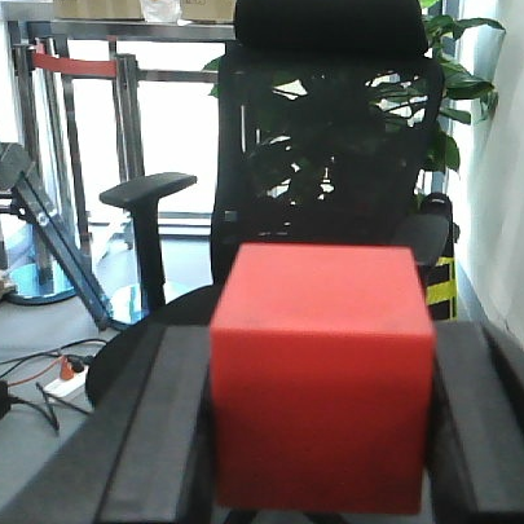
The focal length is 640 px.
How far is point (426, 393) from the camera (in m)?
0.087
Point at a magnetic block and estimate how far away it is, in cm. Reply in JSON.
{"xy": [322, 330], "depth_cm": 8.3}
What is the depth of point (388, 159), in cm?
124.8
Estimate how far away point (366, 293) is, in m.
0.093
